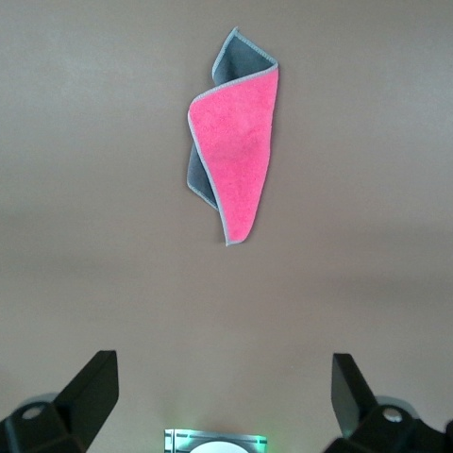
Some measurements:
How far the fingers are from the towel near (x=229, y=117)? Use centimetres. Answer in a sentence.

From the end effector fingertips to the towel it is 42.8 cm.

